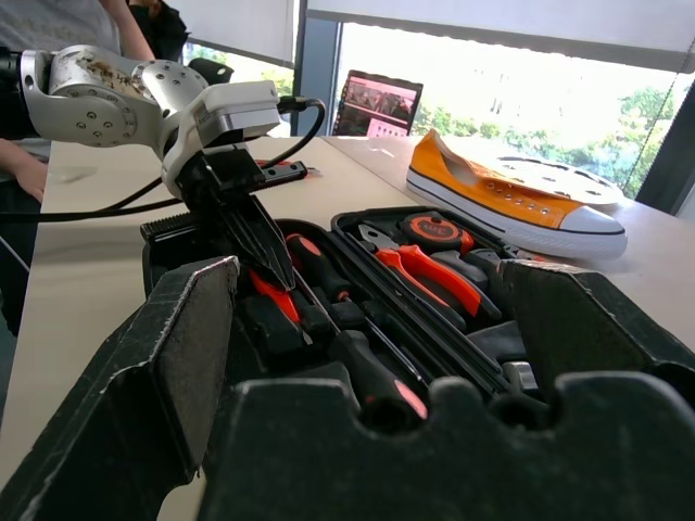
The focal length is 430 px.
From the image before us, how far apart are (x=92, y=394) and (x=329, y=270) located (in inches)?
9.58

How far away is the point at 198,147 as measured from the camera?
26.2 cm

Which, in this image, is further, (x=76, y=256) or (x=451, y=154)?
(x=451, y=154)

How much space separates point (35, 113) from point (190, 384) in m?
0.307

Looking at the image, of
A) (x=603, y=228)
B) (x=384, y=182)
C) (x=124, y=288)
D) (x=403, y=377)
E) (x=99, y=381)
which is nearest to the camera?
(x=99, y=381)

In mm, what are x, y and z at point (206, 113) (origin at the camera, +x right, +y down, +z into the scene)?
(-74, -80, 236)

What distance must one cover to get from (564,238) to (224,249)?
12.83 inches

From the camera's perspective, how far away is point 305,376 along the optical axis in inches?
8.81

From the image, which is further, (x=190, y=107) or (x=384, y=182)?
(x=384, y=182)

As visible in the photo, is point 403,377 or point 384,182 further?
point 384,182

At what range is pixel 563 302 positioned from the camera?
0.077 meters

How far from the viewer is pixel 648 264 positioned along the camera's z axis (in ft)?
1.478

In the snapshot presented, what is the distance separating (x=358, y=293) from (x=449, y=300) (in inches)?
2.50

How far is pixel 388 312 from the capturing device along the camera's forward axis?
0.879 ft

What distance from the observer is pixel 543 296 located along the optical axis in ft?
0.279

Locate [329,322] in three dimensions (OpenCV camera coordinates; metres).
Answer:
(-0.007, 0.038, 0.247)

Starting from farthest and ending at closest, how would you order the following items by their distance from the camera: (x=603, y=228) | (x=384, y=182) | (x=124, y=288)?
1. (x=384, y=182)
2. (x=603, y=228)
3. (x=124, y=288)

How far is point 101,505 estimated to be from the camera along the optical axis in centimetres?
5.5

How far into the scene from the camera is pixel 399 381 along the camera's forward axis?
0.213 metres

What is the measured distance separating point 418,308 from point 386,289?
0.088 feet

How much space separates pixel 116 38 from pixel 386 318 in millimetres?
1126

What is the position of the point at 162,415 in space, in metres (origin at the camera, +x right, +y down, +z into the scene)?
(-0.025, 0.022, 0.061)

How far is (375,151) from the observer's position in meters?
0.725
